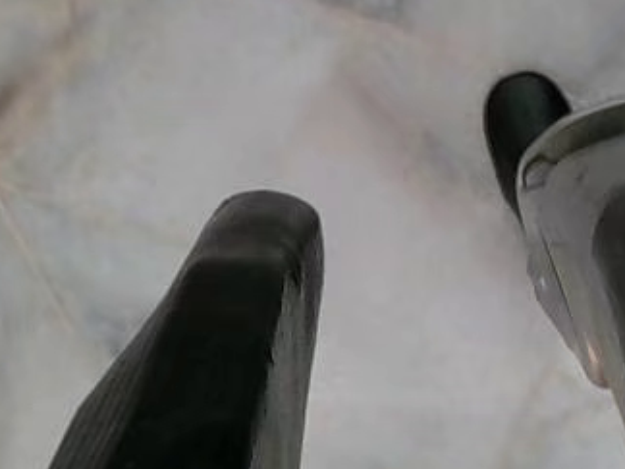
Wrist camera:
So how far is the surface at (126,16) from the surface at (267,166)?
16.8 centimeters.

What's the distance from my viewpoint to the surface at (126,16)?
64.5 centimeters.

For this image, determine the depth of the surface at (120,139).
66.7 centimeters.

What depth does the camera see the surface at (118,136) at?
66.6 centimeters.

